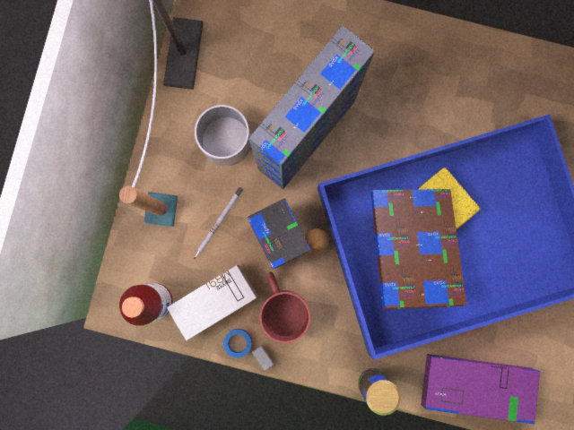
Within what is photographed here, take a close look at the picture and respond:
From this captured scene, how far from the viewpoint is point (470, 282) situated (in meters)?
1.203

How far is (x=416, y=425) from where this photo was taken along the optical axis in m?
2.034

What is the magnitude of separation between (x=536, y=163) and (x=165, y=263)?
0.673 meters

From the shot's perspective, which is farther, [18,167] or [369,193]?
[369,193]

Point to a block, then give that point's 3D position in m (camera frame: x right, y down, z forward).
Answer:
(263, 357), at (-0.040, 0.241, 1.172)

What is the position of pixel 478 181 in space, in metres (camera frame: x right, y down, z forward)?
(0.335, -0.059, 1.216)

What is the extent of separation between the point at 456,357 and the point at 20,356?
1.389 meters

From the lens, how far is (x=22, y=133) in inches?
36.20

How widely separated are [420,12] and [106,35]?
0.548m

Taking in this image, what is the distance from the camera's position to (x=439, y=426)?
2034 mm

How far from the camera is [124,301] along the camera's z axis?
1.033 meters

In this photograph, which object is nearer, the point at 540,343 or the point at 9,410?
the point at 540,343

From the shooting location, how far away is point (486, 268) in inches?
47.44

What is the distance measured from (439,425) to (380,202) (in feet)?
3.741

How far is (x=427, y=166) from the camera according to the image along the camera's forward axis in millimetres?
1218

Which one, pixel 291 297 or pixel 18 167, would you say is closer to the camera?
pixel 18 167

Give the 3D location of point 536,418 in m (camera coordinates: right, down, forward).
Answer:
(0.427, 0.349, 1.189)

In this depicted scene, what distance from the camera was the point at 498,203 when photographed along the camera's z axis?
121.3 centimetres
